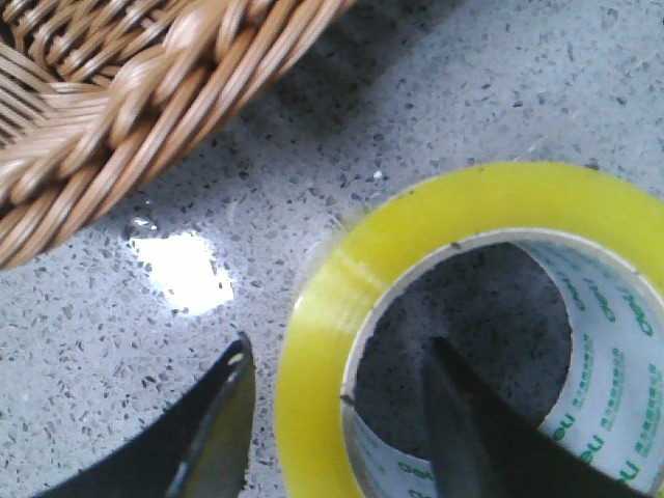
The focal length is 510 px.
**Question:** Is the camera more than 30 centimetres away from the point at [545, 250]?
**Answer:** Nope

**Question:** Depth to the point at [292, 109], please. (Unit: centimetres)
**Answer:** Approximately 15.3 centimetres

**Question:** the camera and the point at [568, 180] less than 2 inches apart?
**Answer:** Nope

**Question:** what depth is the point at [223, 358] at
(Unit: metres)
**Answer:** Approximately 0.102 metres

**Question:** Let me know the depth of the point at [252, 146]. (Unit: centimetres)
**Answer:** Approximately 15.2 centimetres

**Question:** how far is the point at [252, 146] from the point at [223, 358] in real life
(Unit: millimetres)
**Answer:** Approximately 72 millimetres

